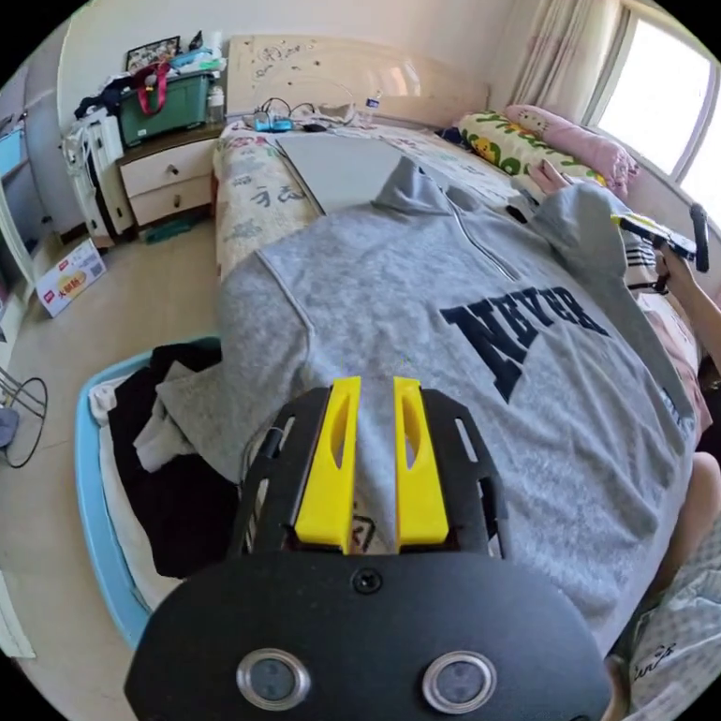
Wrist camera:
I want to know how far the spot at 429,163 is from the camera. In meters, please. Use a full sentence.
Along the camera's viewing axis, the spot at 429,163 is 0.78 meters out.
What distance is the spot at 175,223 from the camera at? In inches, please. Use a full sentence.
The spot at 175,223 is at a depth of 46 inches.
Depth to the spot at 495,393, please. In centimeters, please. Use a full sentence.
The distance between the lens and the spot at 495,393 is 22 centimeters.
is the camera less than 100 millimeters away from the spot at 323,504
Yep
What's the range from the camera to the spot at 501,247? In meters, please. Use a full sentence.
In this image, the depth of the spot at 501,247 is roughly 0.40 meters.
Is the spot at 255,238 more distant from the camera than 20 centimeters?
Yep
